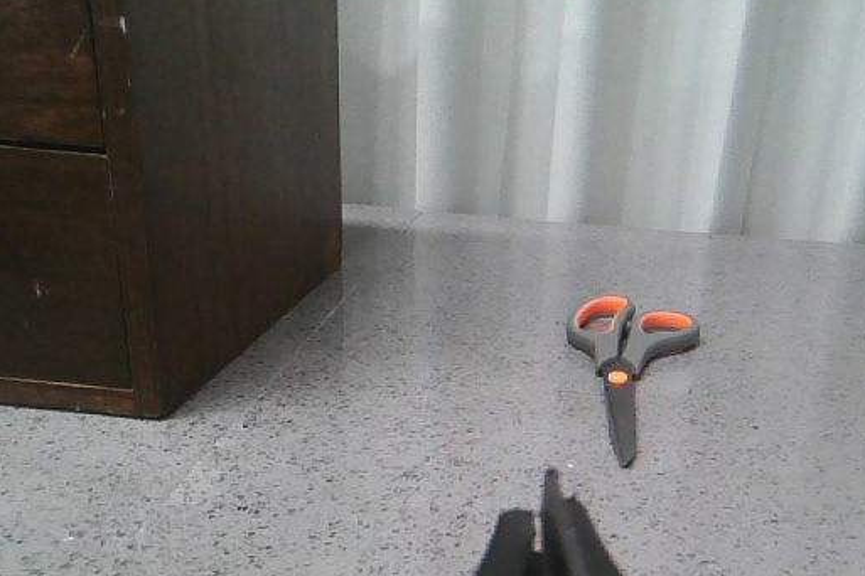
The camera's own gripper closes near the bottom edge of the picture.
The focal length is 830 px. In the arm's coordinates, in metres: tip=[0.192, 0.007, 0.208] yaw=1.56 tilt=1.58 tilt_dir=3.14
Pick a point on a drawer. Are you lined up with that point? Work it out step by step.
Drawer: at (58, 273)
Going straight down, the gripper lands: below the picture
Gap right in the picture ≈ -0.195 m
Gap up in the picture ≈ 0.225 m
Picture right, in the arm's axes = (cos(yaw), sin(yaw)) = (cos(1.56), sin(1.56)) = (0.011, 1.000)
Picture up, in the arm's axes = (-sin(yaw), cos(yaw)) = (-1.000, 0.011)
Move = gap right * picture right + gap up * picture up = -0.195 * (0.011, 1.000) + 0.225 * (-1.000, 0.011) = (-0.227, -0.193) m
Goal = tip + move = (0.192, 0.007) + (-0.227, -0.193) = (-0.035, -0.186) m
Length of the move = sqrt((-0.227)^2 + (-0.193)^2) = 0.298 m
Lined up (within 0.02 m)? 0.298 >= 0.02, so no
